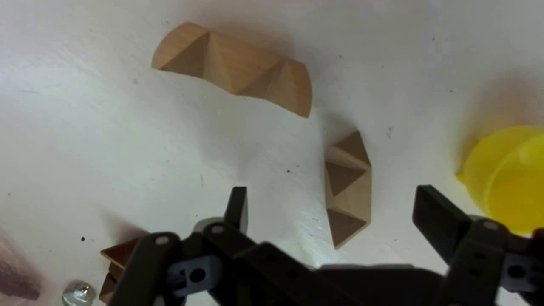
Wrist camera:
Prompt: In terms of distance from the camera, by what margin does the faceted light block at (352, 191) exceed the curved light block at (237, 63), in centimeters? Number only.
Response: 2.3

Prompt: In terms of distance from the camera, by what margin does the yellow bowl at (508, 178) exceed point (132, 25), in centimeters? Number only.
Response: 3.7

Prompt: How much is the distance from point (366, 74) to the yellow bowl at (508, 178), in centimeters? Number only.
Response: 10.8

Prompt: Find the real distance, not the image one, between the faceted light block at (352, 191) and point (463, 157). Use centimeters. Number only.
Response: 7.7

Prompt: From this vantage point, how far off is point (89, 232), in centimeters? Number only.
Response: 18.3

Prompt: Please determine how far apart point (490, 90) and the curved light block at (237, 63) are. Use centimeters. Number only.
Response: 13.8

